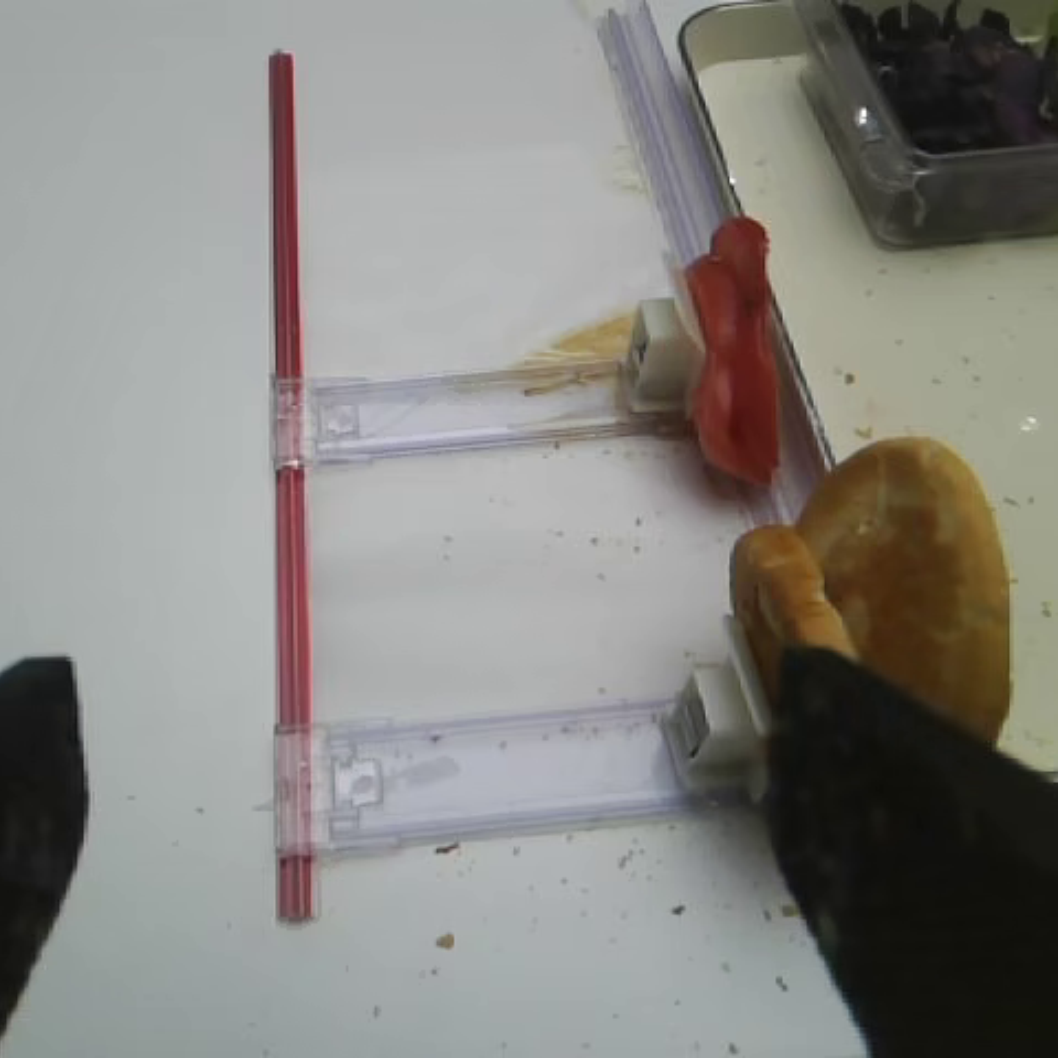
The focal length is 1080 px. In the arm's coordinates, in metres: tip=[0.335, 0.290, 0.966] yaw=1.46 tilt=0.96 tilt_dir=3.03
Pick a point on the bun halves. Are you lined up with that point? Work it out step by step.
Bun halves: at (893, 585)
Going straight down, the gripper lands at: (419, 1008)
Error right in the image ≈ 0.124 m
Error up in the image ≈ 0.088 m
Image right, in the arm's axes = (cos(yaw), sin(yaw)) = (cos(1.46), sin(1.46)) = (0.111, 0.994)
Image up, in the arm's axes = (-sin(yaw), cos(yaw)) = (-0.994, 0.111)
Move = error right * image right + error up * image up = 0.124 * (0.111, 0.994) + 0.088 * (-0.994, 0.111) = (-0.074, 0.133) m
New position = tip + move = (0.335, 0.290) + (-0.074, 0.133) = (0.261, 0.423) m
Distance to move = sqrt((-0.074)^2 + 0.133^2) = 0.152 m
Lined up (within 0.02 m)? 0.152 >= 0.02, so no
